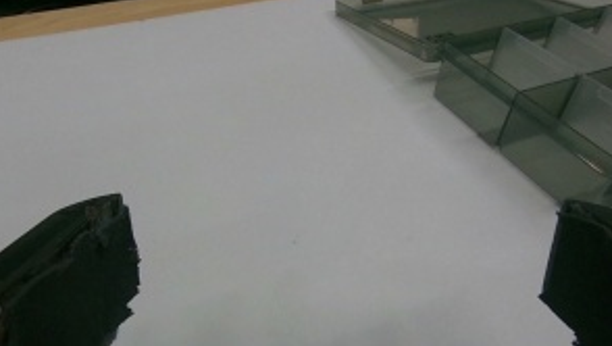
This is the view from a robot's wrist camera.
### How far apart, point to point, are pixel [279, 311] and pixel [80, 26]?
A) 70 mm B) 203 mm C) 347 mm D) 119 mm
C) 347 mm

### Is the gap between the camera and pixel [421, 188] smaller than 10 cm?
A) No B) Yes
A) No

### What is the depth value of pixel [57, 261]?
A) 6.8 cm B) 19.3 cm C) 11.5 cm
A) 6.8 cm

